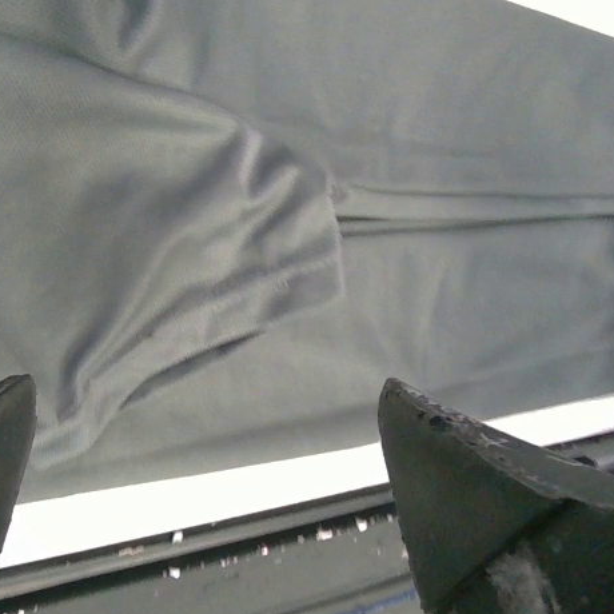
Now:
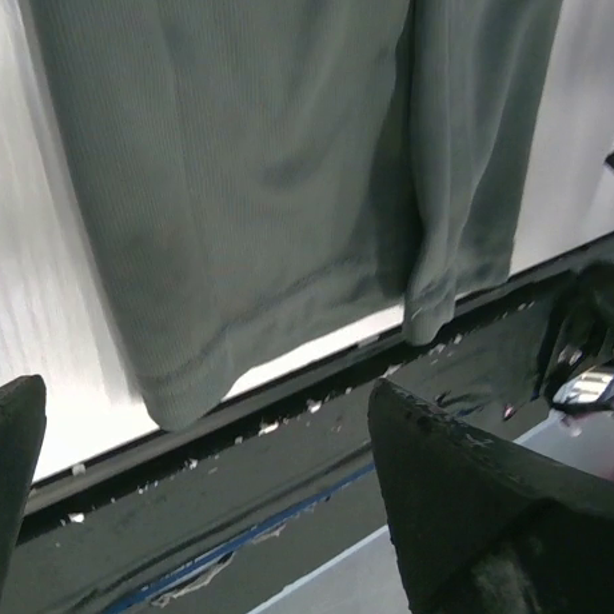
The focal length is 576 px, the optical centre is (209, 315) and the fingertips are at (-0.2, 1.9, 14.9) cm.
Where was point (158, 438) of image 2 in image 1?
[243, 523]
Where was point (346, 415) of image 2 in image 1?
[386, 539]
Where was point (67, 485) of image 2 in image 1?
[168, 549]
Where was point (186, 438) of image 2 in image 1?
[260, 532]
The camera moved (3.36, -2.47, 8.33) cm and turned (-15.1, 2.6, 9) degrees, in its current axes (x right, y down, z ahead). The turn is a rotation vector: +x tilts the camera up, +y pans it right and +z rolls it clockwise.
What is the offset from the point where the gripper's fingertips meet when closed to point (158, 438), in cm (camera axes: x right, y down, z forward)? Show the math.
Same point in image 1: (243, 523)
Lens distortion: small
With the camera's turn undone = (243, 523) rotated by (15.1, -2.6, -9) degrees = (234, 358)
Disparity in y = 358 - 438 = -80 px
Pixels from centre = 358 - 315 = 43 px
Depth = (focal length · move down - pixels from centre · move ahead) / disparity = (576 · (-2.47) - 43 · 8.33) / (-80) = (-1422.72 - 358.19) / (-80) = -1780.91 / (-80) = 22.3 cm
Right of the camera = (x - centre x) · depth / focal length = (158 - 209) · 22.3 / 576 = -2.0 cm
Down from the camera = (y - centre y) · depth / focal length = (438 - 315) · 22.3 / 576 = 4.8 cm
Offset = (right, down, depth) - fingertips = (-2.0, 4.8, 22.3) - (-0.2, 1.9, 14.9) = (-1.8, 2.9, 7.4) cm
Between the fingers? no
